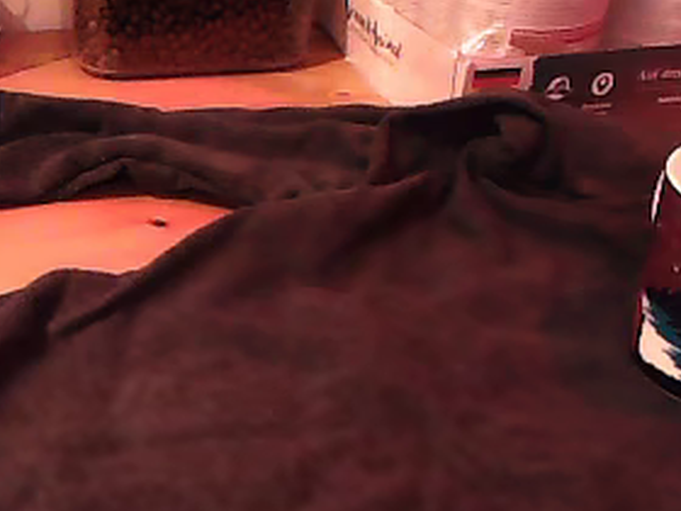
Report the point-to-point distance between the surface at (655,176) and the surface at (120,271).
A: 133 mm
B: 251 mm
B
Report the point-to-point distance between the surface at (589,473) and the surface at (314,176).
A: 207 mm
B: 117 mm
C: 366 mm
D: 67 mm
A
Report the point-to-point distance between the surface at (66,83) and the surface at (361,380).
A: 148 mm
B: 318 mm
B
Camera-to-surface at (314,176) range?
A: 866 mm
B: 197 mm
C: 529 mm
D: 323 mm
C
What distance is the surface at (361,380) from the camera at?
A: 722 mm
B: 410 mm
B
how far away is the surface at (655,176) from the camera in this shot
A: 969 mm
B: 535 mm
B
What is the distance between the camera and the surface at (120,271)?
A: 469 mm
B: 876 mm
A
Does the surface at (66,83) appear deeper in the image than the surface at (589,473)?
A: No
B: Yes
B
